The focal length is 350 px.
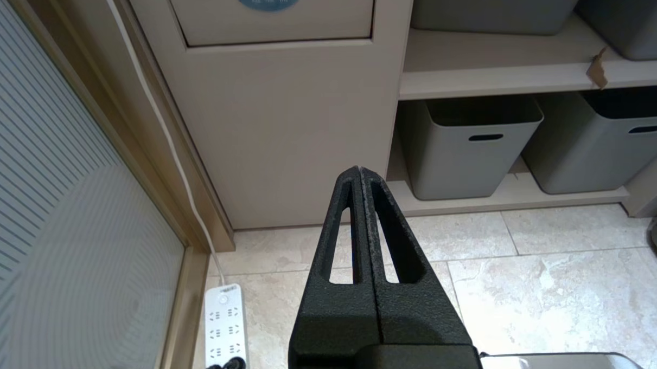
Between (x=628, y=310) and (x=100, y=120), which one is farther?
(x=628, y=310)

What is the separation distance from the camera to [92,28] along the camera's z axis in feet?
1.59

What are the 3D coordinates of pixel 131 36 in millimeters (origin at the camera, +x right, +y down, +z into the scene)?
(-281, -212, 508)

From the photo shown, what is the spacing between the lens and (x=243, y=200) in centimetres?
89.7

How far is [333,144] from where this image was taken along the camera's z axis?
0.76 m

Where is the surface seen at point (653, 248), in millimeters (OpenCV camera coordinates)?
(881, 175, 954)

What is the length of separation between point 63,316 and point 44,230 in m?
0.12

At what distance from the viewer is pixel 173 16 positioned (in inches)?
20.83

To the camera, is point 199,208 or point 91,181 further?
point 199,208

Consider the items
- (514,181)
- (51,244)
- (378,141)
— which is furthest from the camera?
(514,181)

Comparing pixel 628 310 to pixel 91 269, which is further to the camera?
pixel 628 310

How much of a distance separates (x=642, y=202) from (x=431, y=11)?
805 mm

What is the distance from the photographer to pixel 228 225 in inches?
37.79

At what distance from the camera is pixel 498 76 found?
716mm

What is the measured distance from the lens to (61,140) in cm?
47.2

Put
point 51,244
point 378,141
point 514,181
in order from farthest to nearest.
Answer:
1. point 514,181
2. point 378,141
3. point 51,244

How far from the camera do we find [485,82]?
0.71 meters

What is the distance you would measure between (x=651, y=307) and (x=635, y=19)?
67.1 cm

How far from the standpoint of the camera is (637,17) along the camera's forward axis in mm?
696

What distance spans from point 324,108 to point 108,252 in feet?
1.45

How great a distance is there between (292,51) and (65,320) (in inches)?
19.78

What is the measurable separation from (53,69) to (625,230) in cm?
133.8

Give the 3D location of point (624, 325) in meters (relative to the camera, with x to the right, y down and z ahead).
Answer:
(0.704, 0.336, 0.833)
